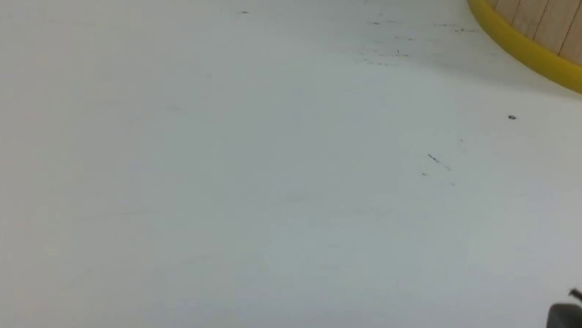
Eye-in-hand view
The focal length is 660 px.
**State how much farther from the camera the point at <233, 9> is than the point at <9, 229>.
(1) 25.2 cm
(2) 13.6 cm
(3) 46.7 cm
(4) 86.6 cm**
2

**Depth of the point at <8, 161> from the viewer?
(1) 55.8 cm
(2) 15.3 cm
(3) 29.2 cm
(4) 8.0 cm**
3

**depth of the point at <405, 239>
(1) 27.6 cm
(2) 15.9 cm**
1

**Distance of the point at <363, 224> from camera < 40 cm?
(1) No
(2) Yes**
2

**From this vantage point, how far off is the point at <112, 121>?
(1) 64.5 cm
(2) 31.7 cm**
2

